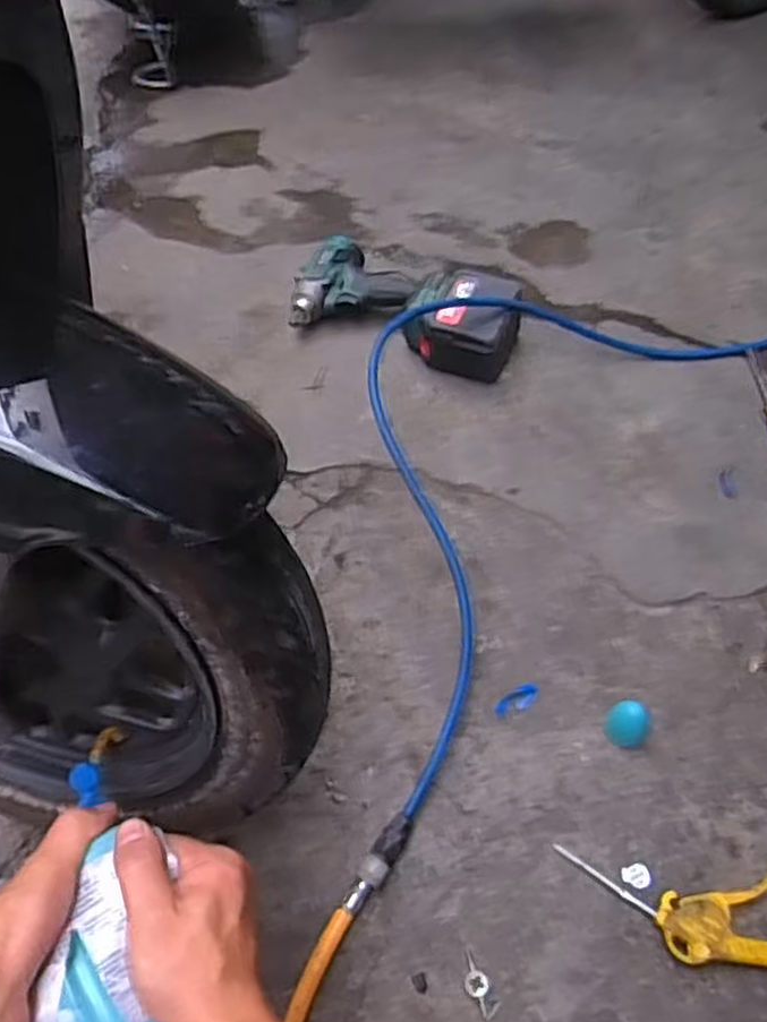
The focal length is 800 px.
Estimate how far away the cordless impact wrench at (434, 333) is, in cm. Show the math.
Edges: (295, 278), (519, 335)
Actual size parallel to the image plane ≈ 29.6 cm
Size in the image = √((519 − 295)² + (335 − 278)²) = 231 px
Distance = focal length × actual size / size in the image = 800 × 29.6 / 231 = 102.5 cm
